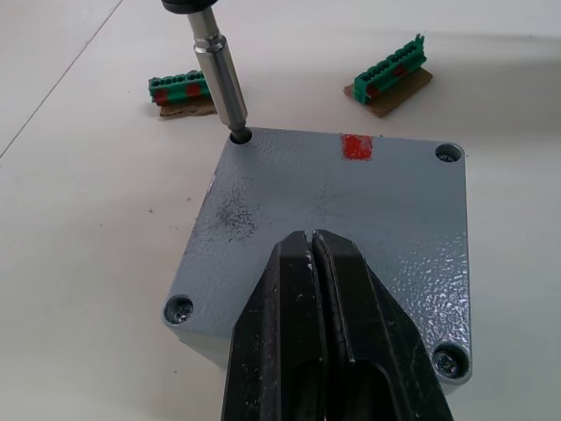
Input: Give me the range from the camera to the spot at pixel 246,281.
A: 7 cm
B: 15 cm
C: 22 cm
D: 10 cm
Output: D
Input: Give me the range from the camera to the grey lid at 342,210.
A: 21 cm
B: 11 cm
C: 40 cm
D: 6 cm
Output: B
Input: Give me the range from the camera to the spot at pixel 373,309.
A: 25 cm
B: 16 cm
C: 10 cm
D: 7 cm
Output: D
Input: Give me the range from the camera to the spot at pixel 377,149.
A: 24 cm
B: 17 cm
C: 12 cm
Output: C
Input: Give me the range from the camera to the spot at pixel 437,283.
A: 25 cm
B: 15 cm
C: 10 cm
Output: C
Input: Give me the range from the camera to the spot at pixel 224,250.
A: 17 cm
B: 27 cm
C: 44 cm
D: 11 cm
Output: D
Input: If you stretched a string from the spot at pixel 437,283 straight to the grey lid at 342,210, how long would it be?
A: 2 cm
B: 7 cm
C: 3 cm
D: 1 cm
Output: C
